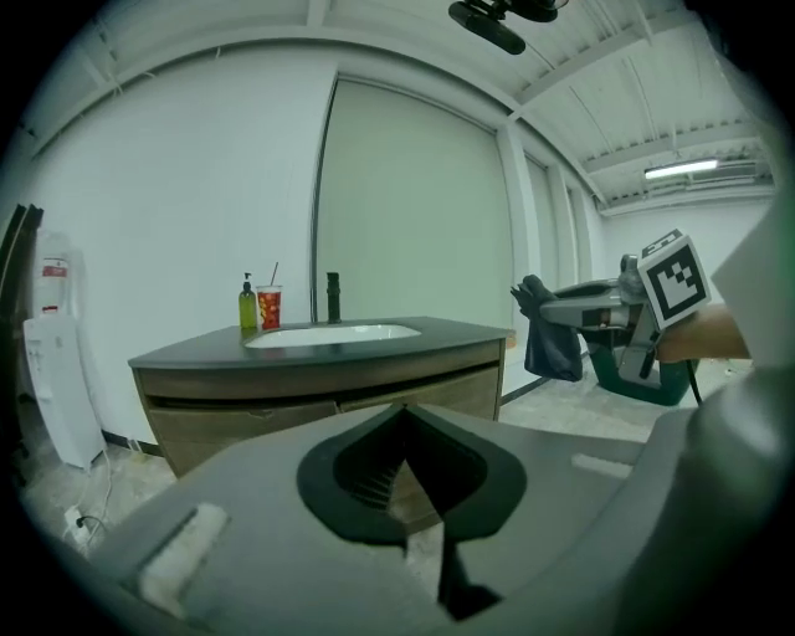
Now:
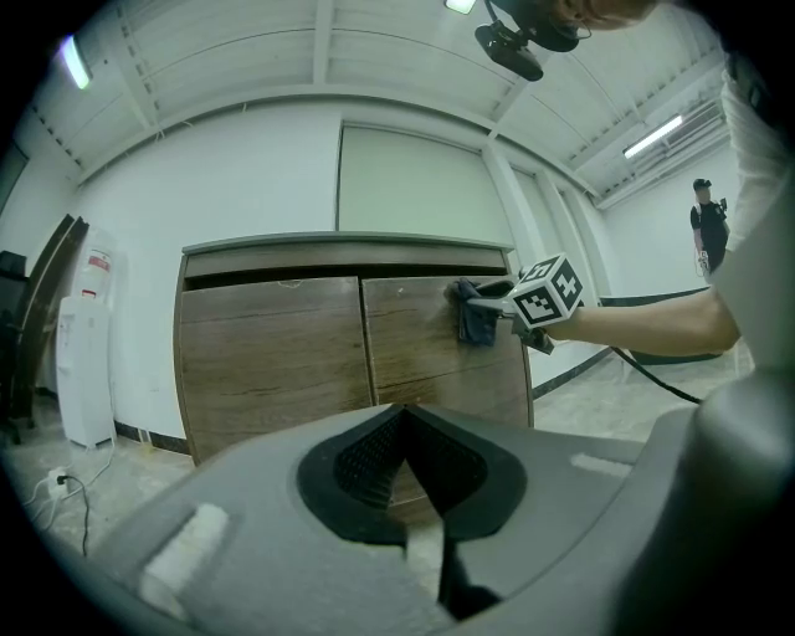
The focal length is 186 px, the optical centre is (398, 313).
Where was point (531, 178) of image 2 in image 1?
[542, 170]
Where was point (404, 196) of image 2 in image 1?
[398, 178]
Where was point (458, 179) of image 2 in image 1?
[465, 161]
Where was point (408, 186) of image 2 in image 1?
[405, 165]
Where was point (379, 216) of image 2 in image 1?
[366, 203]
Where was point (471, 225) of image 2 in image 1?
[469, 221]
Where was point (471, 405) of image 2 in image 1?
hidden
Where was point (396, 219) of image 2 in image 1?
[386, 208]
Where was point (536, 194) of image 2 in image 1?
[543, 188]
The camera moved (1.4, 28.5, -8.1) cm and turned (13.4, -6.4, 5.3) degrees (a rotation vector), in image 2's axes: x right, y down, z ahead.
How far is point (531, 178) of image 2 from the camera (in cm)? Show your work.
Match in image 1: (542, 170)
Lens distortion: too large to triangulate
Estimated depth ≈ 186.7 cm
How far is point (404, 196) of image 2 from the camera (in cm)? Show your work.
Match in image 1: (398, 178)
Lens distortion: too large to triangulate
Estimated depth ≈ 123.9 cm
